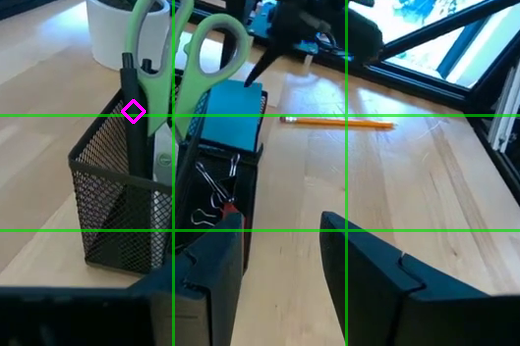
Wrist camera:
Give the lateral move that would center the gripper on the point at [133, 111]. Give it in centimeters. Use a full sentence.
The lateral offset of the point at [133, 111] from the gripper fingertips is 7.2 centimeters left.
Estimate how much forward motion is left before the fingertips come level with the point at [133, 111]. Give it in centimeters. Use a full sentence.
The approach depth from the fingertips to the point at [133, 111] is about 7.8 centimeters.
